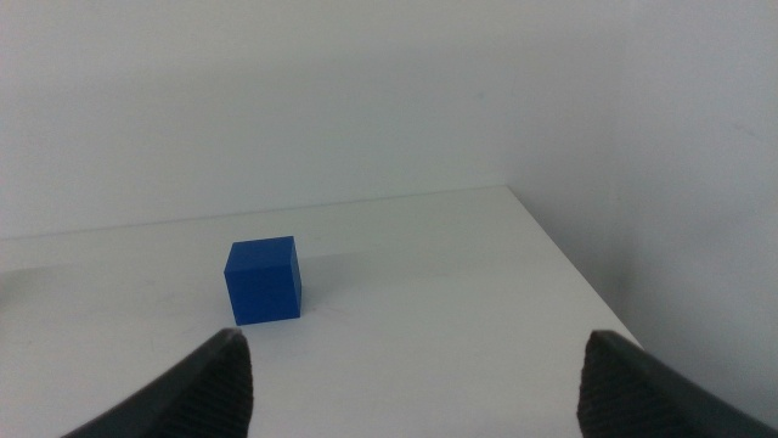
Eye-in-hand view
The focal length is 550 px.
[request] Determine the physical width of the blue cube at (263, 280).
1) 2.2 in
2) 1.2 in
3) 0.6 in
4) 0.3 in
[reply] 1
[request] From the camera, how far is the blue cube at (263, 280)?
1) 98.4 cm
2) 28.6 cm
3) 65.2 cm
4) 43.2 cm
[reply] 4
